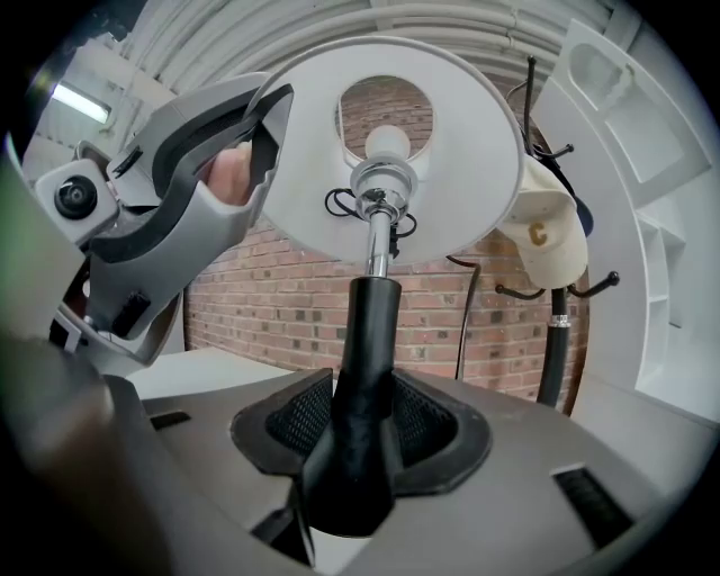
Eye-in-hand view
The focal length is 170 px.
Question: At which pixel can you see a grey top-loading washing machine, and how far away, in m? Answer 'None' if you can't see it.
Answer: None

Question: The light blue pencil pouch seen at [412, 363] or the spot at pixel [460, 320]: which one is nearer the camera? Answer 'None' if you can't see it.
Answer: None

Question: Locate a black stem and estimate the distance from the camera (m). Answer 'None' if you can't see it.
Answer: [362, 395], 0.095 m

